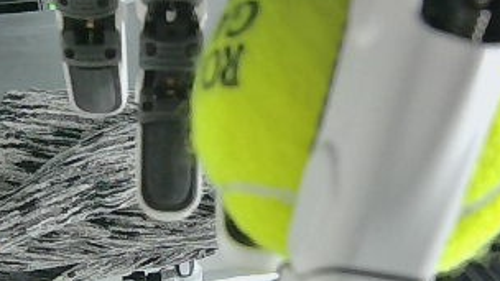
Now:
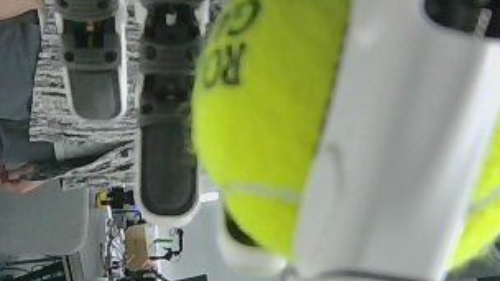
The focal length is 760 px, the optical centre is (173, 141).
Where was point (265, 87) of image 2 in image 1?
moved
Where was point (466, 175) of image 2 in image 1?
on the gripper
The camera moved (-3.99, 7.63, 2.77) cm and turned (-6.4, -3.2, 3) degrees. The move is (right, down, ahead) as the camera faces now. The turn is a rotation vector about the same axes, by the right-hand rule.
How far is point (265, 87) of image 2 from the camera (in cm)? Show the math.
Match in image 1: it moved, so can't triangulate
Estimated depth ≈ 9.1 cm
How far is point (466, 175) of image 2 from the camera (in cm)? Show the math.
Match in image 1: it moves with the camera, so can't triangulate
Estimated depth ≈ 7.5 cm
